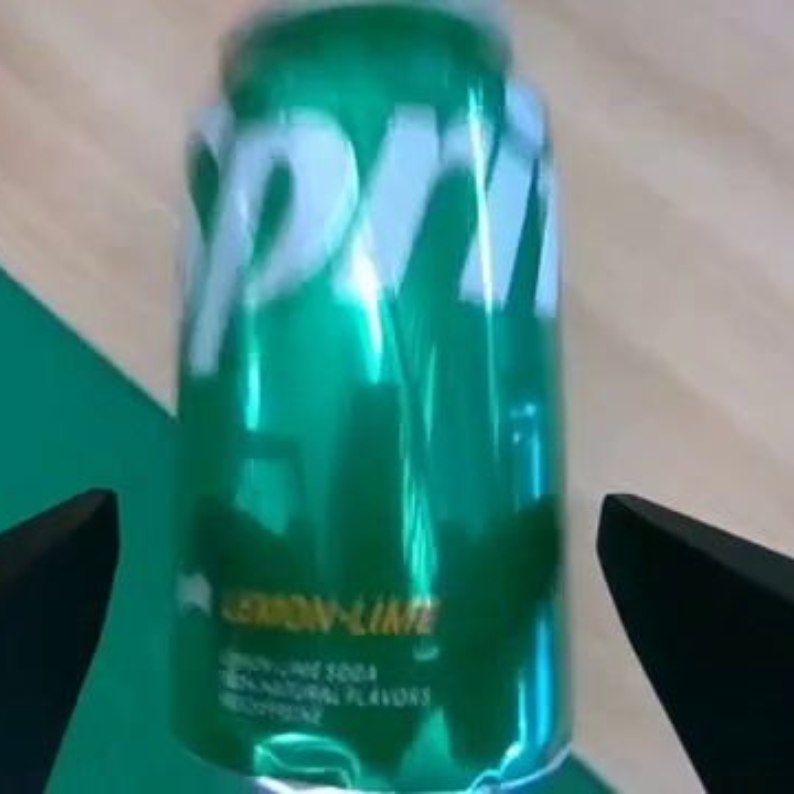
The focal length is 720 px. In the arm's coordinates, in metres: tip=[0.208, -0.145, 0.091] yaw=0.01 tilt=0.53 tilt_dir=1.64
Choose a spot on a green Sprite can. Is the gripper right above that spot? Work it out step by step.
Green Sprite can: pixel (369, 653)
Going straight down, the gripper lands at: (370, 523)
Offset right in the image ≈ -0.002 m
Offset up in the image ≈ -0.015 m
Image right, in the arm's axes = (cos(yaw), sin(yaw)) = (cos(0.01), sin(0.01)) = (1.000, 0.010)
Image up, in the arm's axes = (-sin(yaw), cos(yaw)) = (-0.010, 1.000)
Move = offset right × image right + offset up × image up = -0.002 × (1.000, 0.010) + (-0.015) × (-0.010, 1.000) = (-0.002, -0.015) m
Target = tip + move = (0.208, -0.145) + (-0.002, -0.015) = (0.206, -0.160) m
Distance to move = √((-0.002)² + (-0.015)²) = 0.015 m
Lined up (within 0.02 m)? 0.015 < 0.02, so yes
